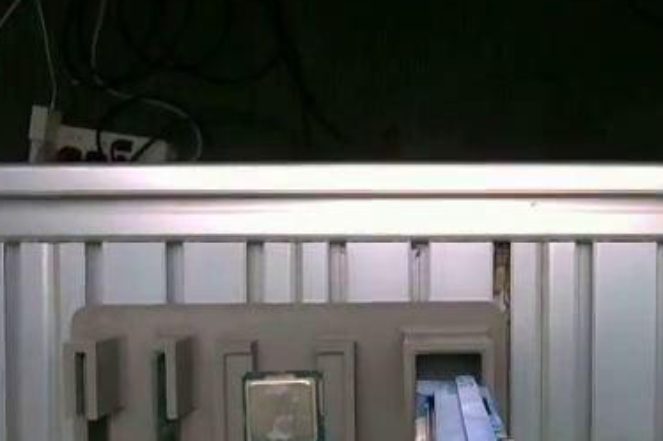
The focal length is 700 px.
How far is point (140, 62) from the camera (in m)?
1.17
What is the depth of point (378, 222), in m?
0.34
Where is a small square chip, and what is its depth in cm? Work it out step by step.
Location: (280, 399)
Endpoints: (245, 411), (319, 411)
Apparent size = 319 - 245 = 74 px
Actual size ≈ 3.4 cm
Distance = focal length · actual size / apparent size = 700 · 3.4 / 74 = 32.2 cm
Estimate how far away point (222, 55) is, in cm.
116.4
